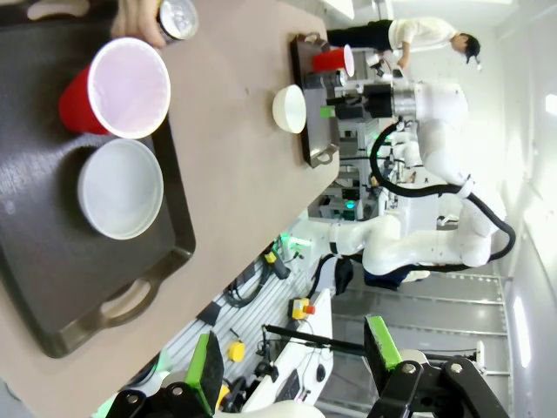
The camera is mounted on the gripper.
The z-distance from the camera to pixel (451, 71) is 4.04 metres.
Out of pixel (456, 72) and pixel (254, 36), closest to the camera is pixel (254, 36).
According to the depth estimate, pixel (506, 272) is 3.67 metres from the camera.
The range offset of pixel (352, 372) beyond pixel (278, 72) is 2.32 metres.
